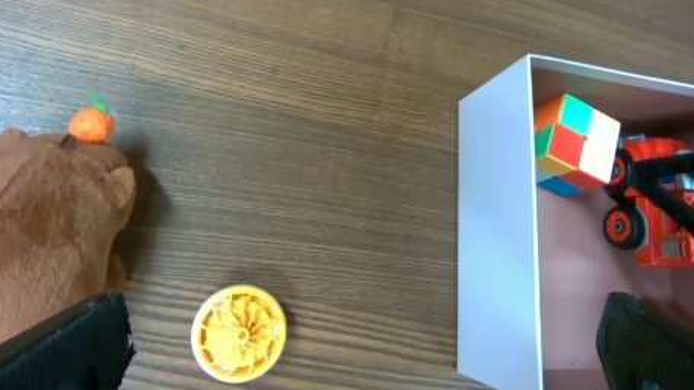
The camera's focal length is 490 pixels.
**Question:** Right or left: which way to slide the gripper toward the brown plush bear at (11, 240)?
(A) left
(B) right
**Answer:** (A) left

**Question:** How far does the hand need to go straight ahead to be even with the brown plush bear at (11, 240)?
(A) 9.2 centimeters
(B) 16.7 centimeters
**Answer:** (A) 9.2 centimeters

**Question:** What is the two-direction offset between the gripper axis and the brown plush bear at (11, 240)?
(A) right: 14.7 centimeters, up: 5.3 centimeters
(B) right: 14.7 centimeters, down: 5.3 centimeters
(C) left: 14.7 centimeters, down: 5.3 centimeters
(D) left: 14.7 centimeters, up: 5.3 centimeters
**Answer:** (C) left: 14.7 centimeters, down: 5.3 centimeters

